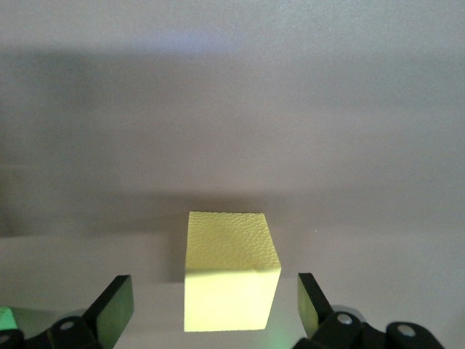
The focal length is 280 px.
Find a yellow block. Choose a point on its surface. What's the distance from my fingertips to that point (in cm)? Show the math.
Where the fingertips would meet: at (215, 278), depth ≈ 16.4 cm
Yellow block: at (233, 267), depth ≈ 17.2 cm
Forward = object depth - fingertip depth = 17.2 - 16.4 = 0.8 cm
Right of the fingertips ≈ 1.0 cm
Down from the fingertips ≈ -0.4 cm
Distance = √(forward² + right² + down²) = √(0.8² + 1.0² + (-0.4)²) = 1.3 cm
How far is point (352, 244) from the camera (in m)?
0.248
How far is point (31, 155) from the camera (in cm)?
18.6
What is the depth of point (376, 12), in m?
0.162
